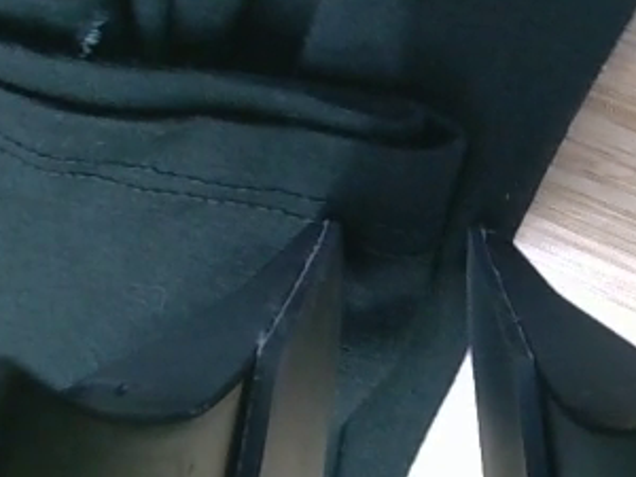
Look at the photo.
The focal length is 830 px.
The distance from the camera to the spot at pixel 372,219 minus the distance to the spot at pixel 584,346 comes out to 0.058 m.
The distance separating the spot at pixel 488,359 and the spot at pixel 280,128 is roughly 0.054 m.
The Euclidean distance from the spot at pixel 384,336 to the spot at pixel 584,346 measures 0.072 m.
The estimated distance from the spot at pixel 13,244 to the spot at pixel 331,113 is 0.084 m.
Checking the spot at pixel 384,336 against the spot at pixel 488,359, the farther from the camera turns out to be the spot at pixel 384,336.
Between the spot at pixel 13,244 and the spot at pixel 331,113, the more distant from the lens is the spot at pixel 13,244.
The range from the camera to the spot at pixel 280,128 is 0.138 m.
